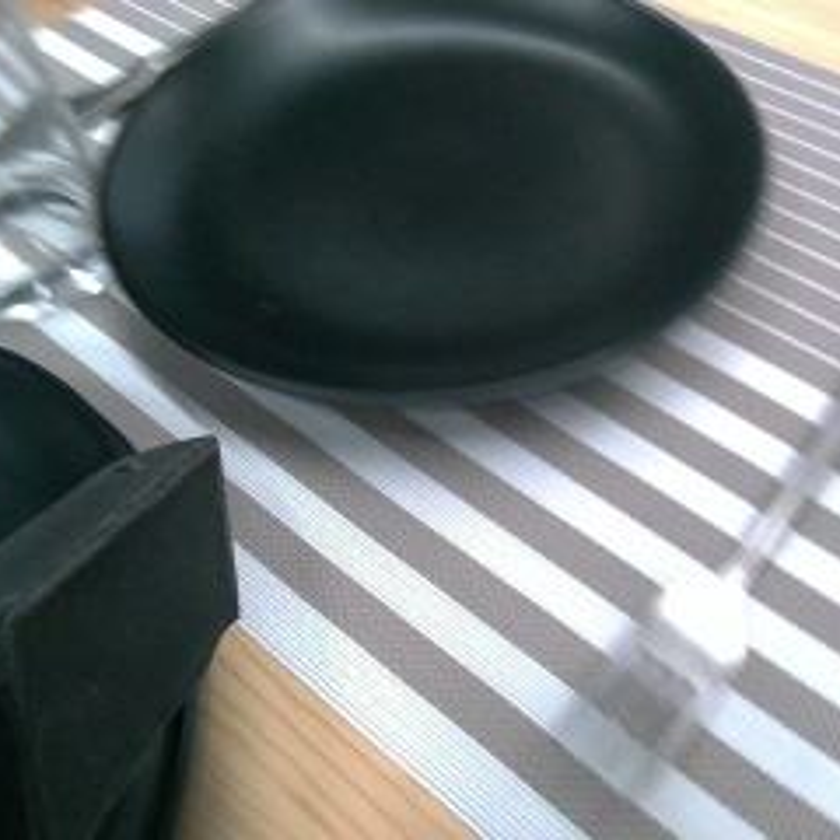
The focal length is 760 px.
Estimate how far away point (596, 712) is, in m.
0.175
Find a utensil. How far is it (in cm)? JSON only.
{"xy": [659, 691], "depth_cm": 17.8}
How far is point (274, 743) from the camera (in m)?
0.172
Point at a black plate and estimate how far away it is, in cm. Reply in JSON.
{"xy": [432, 183], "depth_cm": 26.1}
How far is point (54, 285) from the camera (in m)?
0.248
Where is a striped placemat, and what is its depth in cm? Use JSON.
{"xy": [463, 537], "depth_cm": 19.9}
